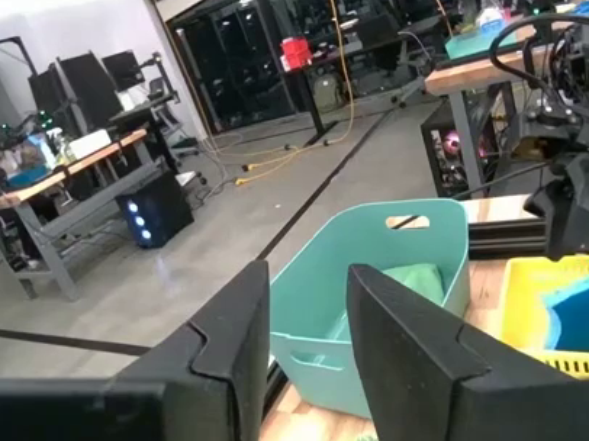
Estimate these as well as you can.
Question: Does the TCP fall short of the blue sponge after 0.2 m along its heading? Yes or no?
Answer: yes

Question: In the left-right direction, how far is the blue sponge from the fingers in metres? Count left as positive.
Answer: -0.283

